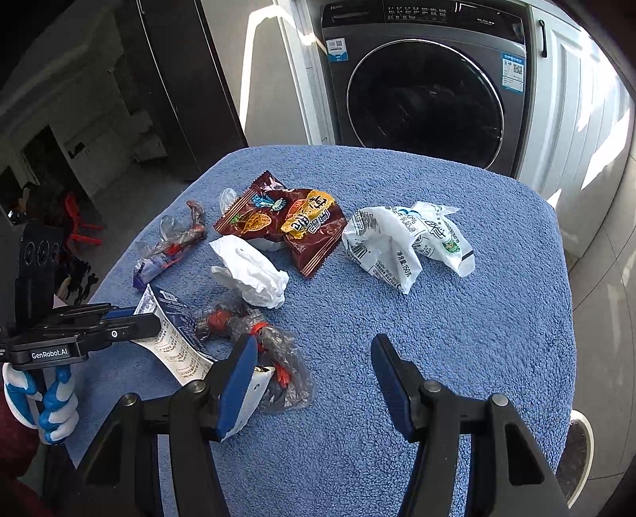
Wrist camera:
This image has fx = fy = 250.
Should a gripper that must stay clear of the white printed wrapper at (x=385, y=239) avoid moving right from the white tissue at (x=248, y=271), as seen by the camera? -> Yes.
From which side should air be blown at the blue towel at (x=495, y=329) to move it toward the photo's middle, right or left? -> Right.
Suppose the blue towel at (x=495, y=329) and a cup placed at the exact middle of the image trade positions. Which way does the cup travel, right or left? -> Right.
